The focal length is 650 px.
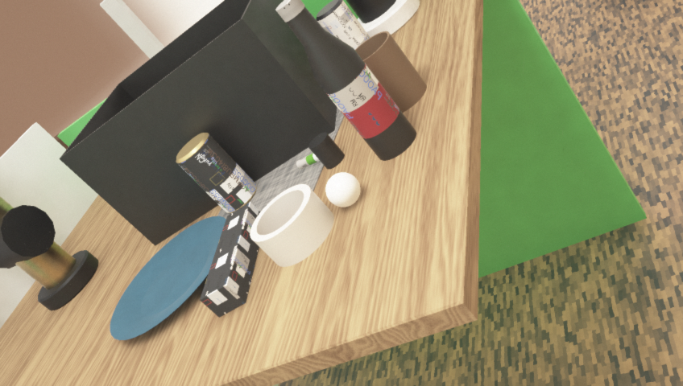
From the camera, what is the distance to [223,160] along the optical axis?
999 mm

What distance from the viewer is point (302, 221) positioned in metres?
0.77

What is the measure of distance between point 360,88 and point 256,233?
0.715 ft

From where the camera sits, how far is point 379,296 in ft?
2.08

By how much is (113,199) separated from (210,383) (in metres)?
0.50

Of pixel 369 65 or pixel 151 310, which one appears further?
pixel 151 310

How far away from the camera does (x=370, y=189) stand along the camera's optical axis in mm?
807

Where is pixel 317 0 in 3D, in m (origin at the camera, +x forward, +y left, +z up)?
(1.388, 0.051, 0.411)

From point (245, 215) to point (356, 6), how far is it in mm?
504

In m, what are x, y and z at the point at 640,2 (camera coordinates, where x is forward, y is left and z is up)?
(2.338, -1.075, 0.684)

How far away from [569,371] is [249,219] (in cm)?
88.7

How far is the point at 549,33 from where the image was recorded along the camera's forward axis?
2606 mm

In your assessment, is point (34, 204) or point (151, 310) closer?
point (151, 310)

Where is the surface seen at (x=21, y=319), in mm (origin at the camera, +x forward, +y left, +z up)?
(1364, 671, -266)

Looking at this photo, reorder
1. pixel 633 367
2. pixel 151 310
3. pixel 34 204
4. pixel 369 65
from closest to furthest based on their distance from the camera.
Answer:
1. pixel 369 65
2. pixel 151 310
3. pixel 633 367
4. pixel 34 204

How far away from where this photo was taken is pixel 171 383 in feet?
2.52

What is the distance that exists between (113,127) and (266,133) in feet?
0.80

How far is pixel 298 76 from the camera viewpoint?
100.2 cm

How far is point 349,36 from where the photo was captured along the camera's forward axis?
1046 millimetres

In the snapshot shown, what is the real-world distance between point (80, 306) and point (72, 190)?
610 millimetres

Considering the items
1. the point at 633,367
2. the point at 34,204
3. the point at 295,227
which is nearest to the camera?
the point at 295,227

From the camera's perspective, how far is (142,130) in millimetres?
1031
